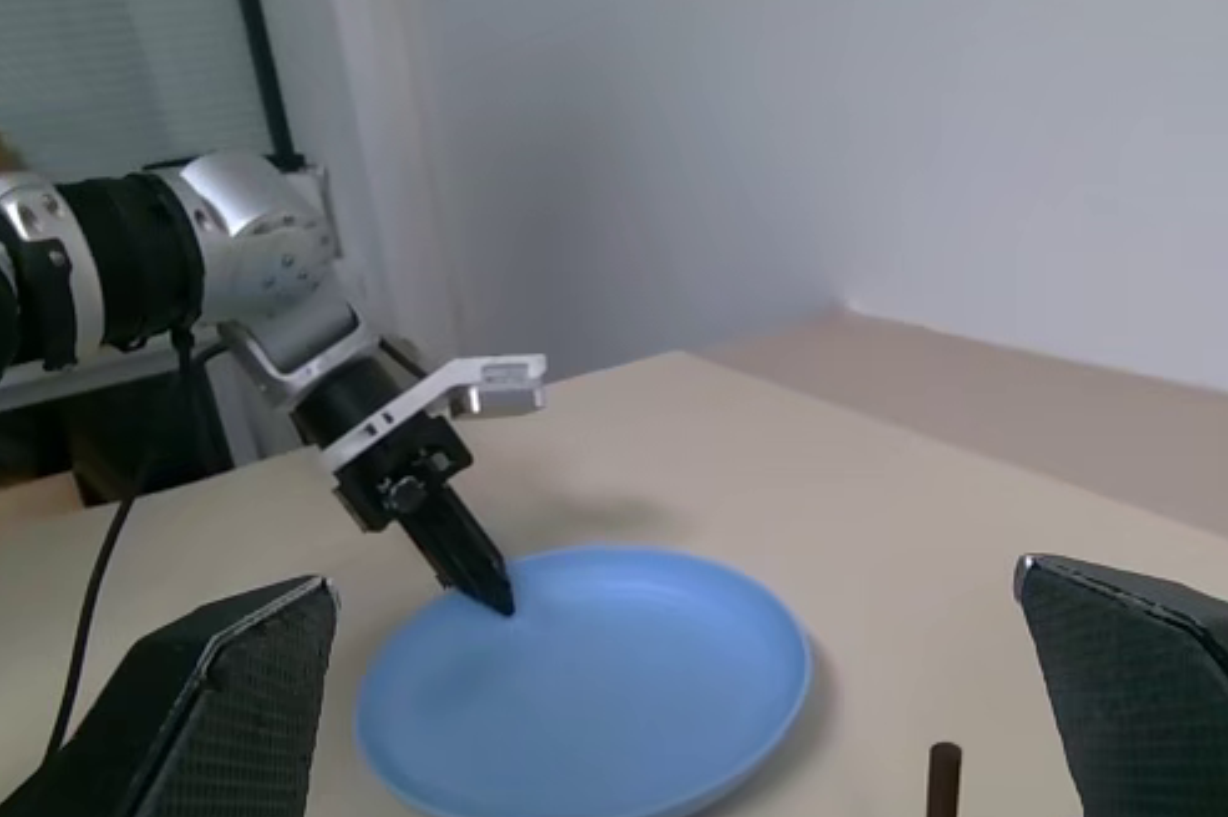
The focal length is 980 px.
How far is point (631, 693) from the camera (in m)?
0.430
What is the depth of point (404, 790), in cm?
36.8
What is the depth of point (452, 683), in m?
0.452
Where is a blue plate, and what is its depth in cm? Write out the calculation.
Location: (581, 721)
Opposite edges: (359, 697), (803, 697)
Span in the image = 803 - 359 = 444 px
Real span ≈ 18.8 cm
Distance = focal length · real span / span in the image = 980 · 18.8 / 444 = 41.5 cm
